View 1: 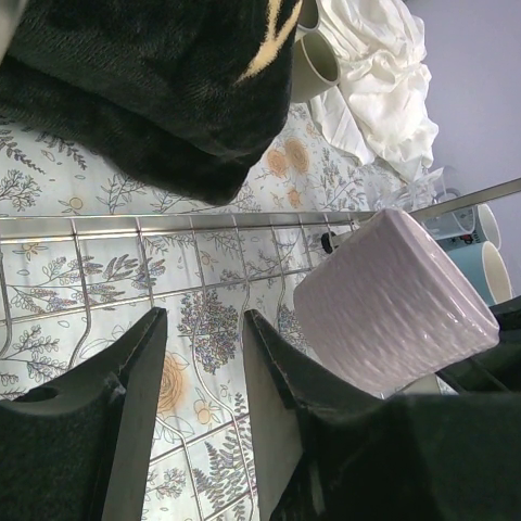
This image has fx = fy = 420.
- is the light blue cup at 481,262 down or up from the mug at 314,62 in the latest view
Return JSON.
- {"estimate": "down"}
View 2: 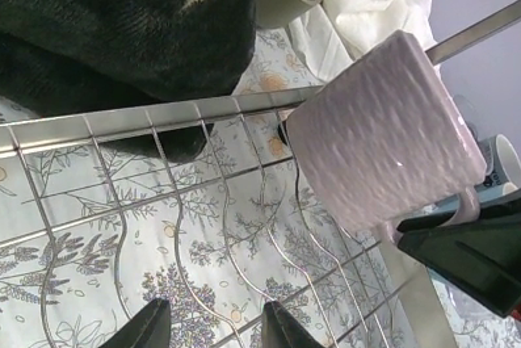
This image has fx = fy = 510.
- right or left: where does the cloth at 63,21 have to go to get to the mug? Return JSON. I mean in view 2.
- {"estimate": "right"}
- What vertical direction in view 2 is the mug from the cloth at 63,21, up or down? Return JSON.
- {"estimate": "down"}
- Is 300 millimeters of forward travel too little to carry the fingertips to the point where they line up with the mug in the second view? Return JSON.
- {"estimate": false}
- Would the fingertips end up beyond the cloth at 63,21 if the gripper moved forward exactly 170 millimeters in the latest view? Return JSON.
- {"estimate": true}
